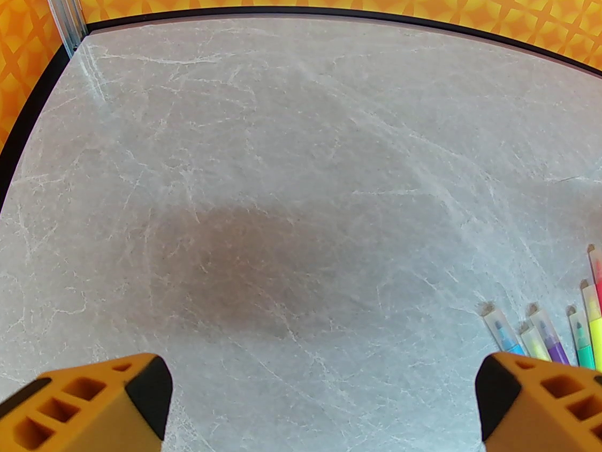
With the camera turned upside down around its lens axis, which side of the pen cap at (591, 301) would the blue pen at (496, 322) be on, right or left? right
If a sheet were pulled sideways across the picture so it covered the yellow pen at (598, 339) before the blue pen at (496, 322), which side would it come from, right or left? right
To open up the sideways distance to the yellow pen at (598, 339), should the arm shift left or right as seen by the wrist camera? left
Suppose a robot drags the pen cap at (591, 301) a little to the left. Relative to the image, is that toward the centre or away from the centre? toward the centre
